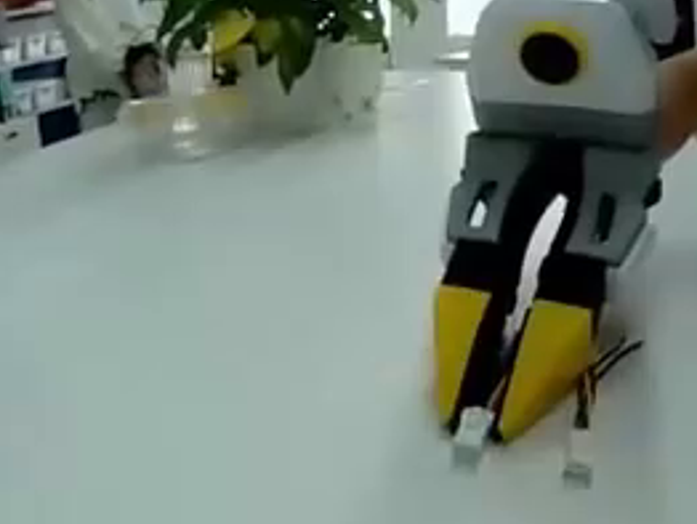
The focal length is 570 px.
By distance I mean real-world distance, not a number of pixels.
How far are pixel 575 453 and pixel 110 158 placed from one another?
73.9 cm

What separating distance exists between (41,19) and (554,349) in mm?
6654

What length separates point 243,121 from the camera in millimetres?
679

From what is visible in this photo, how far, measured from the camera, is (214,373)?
0.221 metres

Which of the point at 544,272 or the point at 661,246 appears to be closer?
the point at 544,272

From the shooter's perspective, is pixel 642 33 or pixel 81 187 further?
pixel 81 187

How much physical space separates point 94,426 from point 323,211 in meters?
0.249

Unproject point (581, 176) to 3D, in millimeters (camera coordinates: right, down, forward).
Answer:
(97, -38, 220)

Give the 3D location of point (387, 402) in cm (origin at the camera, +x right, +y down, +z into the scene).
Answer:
(1.3, 5.0, 19.5)

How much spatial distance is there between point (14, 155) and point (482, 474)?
3.216 m

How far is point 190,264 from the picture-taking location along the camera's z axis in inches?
13.07

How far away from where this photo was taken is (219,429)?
187 mm

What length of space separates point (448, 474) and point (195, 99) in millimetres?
607

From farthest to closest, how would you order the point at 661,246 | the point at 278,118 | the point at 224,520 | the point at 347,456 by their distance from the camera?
1. the point at 278,118
2. the point at 661,246
3. the point at 347,456
4. the point at 224,520

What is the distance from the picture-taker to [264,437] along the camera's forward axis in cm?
18.2

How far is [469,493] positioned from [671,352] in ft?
0.403

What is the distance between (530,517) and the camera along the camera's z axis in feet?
0.456

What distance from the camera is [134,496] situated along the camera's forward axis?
0.517 feet

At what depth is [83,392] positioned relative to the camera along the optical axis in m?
0.213

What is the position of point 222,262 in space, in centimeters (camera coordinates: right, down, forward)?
(-7.6, -0.1, 33.2)

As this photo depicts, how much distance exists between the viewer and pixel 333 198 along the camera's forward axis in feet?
1.436

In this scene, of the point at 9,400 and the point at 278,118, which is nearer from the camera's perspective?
the point at 9,400

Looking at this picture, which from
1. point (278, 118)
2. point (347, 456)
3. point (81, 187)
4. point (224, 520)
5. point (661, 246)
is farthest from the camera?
point (278, 118)
